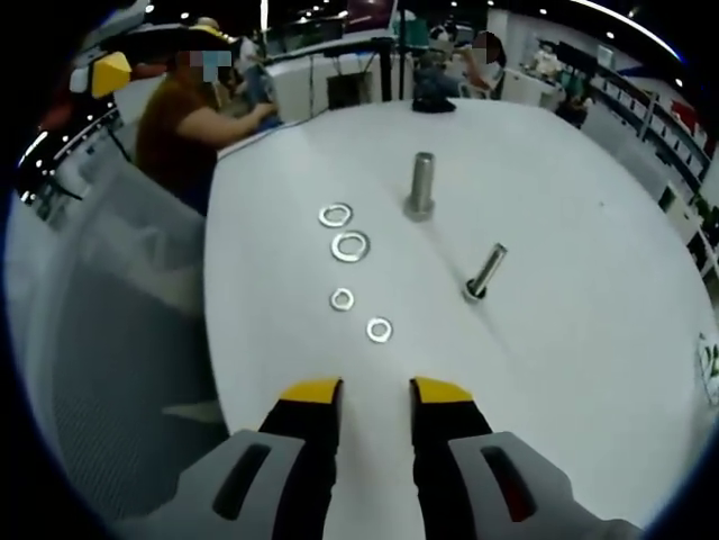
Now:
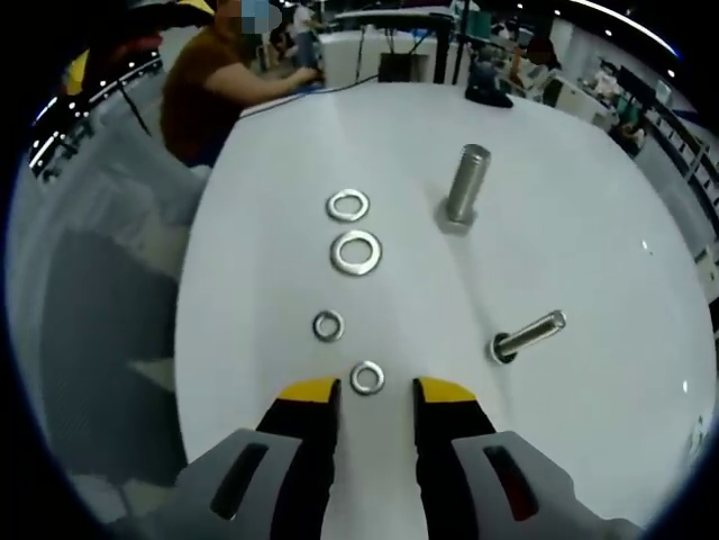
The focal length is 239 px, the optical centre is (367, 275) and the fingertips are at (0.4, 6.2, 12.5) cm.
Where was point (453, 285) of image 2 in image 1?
[427, 255]
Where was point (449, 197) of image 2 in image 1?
[412, 194]
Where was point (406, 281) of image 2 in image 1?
[391, 259]
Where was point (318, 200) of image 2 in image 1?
[310, 215]
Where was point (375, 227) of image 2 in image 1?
[360, 226]
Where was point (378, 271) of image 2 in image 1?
[369, 256]
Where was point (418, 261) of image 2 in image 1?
[397, 244]
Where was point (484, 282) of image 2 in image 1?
[451, 249]
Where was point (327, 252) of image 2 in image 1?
[327, 251]
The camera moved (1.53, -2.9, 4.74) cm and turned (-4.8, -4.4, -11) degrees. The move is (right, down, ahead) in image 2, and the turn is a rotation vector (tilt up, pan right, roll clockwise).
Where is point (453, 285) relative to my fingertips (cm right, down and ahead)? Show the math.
In image 1: (427, 255)
Lens distortion: small
Corrected for the turn = (427, 255) rotated by (4.8, 4.4, 11) degrees = (452, 248)
Shift in y = 248 − 285 = -37 px
Pixels from centre = 248 − 275 = -27 px
Depth = (focal length × move down − pixels from centre × move ahead) / shift = (239 × (-2.9) − (-27) × 4.74) / (-37) = (-693.1 − (-127.98)) / (-37) = -565.12 / (-37) = 15.3 cm
Right of the camera ≈ 5.7 cm
Down from the camera ≈ 0.7 cm
Offset = (right, down, depth) − fingertips = (5.7, 0.7, 15.3) − (0.4, 6.2, 12.5) = (5.3, -5.5, 2.8) cm
Is that point where the fingertips would close? no
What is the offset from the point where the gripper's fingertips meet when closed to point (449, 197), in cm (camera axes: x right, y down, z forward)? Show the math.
In image 1: (412, 194)
Lens distortion: too large to triangulate
Estimated depth ≈ 15.7 cm
Right of the camera ≈ 5.9 cm
Down from the camera ≈ -5.5 cm
Offset = (right, down, depth) − fingertips = (5.9, -5.5, 15.7) − (0.4, 6.2, 12.5) = (5.5, -11.7, 3.2) cm
Is that point where the fingertips would close? no
